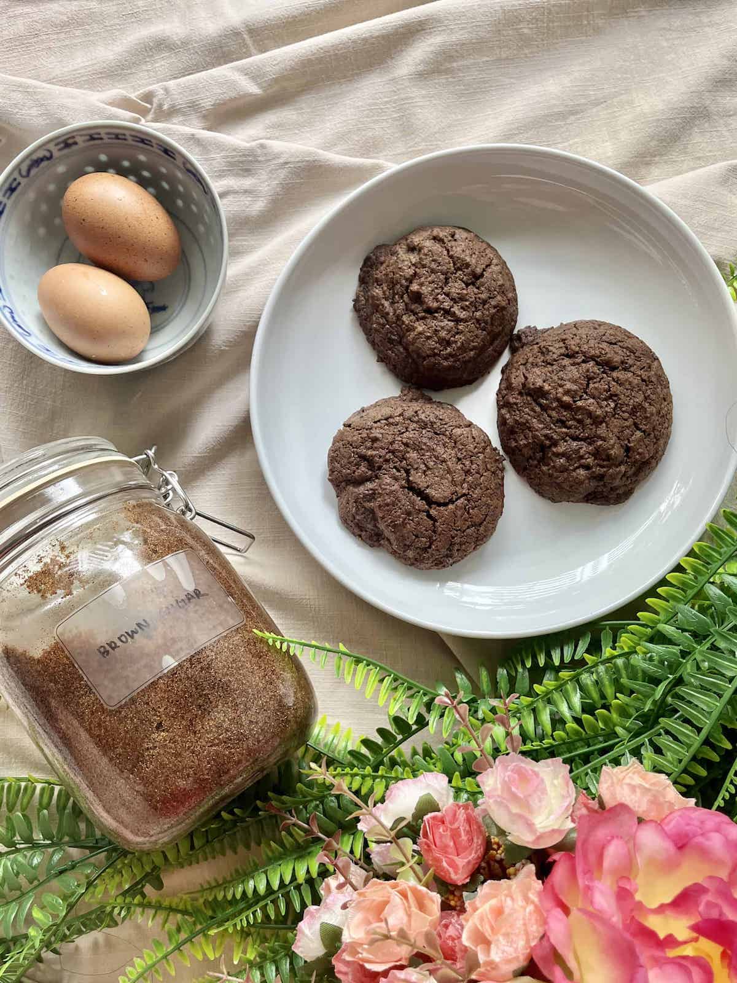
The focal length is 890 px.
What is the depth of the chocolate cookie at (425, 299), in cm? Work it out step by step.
Edge pixels: (353, 308), (517, 308)
Actual size: about 8.3 cm
Apparent size = 517 - 353 = 164 px
Depth = focal length * actual size / apparent size = 890 * 8.3 / 164 = 45.0 cm
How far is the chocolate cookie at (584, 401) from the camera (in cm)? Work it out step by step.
Edge pixels: (584, 320), (584, 503)
Actual size: about 9.1 cm
Apparent size = 503 - 320 = 183 px
Depth = focal length * actual size / apparent size = 890 * 9.1 / 183 = 44.3 cm
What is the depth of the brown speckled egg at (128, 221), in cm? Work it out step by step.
Edge pixels: (64, 227), (176, 228)
Actual size: about 5.4 cm
Apparent size = sqrt((176 - 64)^2 + (228 - 227)^2) = 112 px
Depth = focal length * actual size / apparent size = 890 * 5.4 / 112 = 42.9 cm
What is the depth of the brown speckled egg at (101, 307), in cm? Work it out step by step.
Edge pixels: (40, 311), (148, 311)
Actual size: about 5.2 cm
Apparent size = 148 - 40 = 108 px
Depth = focal length * actual size / apparent size = 890 * 5.2 / 108 = 42.9 cm
